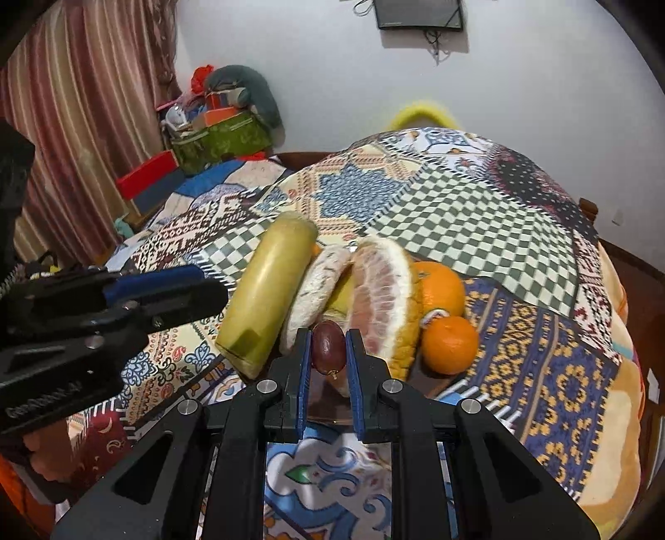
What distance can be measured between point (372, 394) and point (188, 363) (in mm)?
178

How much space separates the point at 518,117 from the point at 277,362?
1351 mm

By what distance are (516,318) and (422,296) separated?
10.9 cm

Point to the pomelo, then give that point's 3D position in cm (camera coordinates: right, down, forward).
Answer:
[384,303], at (3.5, 1.6, 14.9)

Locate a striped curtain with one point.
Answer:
[83,124]

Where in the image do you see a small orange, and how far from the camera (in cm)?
[450, 344], 13.2 cm

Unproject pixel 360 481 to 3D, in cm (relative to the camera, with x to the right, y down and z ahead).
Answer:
(2.1, 12.2, 11.5)

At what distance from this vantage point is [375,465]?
0.396ft

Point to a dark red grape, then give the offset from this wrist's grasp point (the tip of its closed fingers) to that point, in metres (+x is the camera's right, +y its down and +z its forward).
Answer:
(328, 347), offset (0.000, -0.005, -0.019)

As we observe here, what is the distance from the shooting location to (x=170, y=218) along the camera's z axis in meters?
0.713

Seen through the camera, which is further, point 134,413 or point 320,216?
point 320,216

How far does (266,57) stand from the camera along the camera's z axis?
3.591ft

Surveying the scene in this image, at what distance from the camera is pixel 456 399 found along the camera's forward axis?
0.137 m

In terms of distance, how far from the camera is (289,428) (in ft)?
0.215

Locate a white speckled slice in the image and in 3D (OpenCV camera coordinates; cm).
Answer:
[320, 283], at (-0.3, 0.5, 17.1)

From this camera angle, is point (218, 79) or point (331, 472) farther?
point (218, 79)

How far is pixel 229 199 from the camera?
14.86 inches

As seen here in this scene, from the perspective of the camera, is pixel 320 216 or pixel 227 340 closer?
pixel 227 340

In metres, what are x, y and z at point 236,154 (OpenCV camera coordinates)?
(-0.518, -0.710, 1.333)

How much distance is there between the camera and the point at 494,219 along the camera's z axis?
0.280 meters

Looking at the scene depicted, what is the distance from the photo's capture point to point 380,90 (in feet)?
3.356

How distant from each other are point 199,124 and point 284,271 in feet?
4.949
